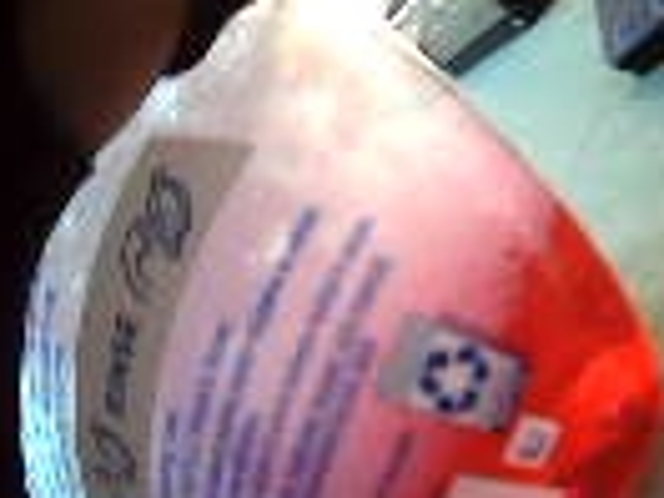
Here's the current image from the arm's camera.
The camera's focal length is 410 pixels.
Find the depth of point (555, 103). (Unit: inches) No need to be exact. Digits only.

6

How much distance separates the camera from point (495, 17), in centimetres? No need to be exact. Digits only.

30

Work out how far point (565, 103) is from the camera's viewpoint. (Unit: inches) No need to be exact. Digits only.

6

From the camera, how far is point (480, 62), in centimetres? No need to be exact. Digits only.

34

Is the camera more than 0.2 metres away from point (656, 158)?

No

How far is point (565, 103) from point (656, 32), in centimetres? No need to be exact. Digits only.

6

